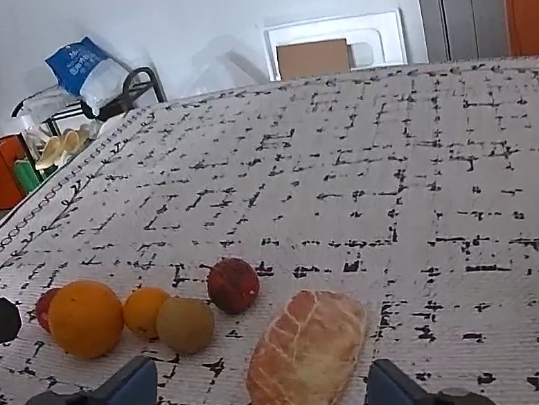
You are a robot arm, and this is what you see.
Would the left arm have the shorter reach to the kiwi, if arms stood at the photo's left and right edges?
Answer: yes
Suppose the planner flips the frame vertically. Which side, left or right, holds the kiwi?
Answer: left
